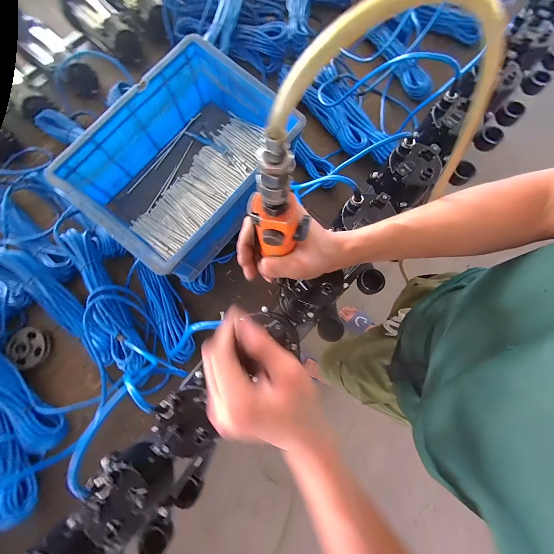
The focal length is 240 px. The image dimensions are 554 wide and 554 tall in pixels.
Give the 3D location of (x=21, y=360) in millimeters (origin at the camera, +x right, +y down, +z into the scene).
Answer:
(-578, 189, 550)

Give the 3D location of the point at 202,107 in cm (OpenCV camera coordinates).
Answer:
(-19.1, -43.6, 62.6)

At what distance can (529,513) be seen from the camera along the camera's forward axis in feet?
0.57

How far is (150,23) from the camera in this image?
73.3 cm

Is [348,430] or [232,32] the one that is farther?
[348,430]

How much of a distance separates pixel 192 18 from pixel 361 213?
0.86 metres

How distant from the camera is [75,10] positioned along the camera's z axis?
2.391 feet

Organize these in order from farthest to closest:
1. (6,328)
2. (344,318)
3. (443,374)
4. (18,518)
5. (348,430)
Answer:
(344,318) > (348,430) > (6,328) > (18,518) > (443,374)

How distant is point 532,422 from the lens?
0.659ft

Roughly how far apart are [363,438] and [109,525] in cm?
106.0

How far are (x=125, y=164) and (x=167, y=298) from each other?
12.51 inches

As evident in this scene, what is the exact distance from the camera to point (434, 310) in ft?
1.44

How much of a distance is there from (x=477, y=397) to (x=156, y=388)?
562 millimetres

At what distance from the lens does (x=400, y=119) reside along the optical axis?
679mm

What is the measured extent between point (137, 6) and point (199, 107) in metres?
0.46

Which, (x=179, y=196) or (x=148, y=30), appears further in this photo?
(x=148, y=30)

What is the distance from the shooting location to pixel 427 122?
44.0 centimetres

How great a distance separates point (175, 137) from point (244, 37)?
0.39 m

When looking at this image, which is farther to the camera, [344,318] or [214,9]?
[344,318]

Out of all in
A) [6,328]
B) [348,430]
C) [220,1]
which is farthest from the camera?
[348,430]

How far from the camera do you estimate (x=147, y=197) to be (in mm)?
591

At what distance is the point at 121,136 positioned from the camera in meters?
0.50

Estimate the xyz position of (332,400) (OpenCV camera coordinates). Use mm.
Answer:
(263, 581, 1147)
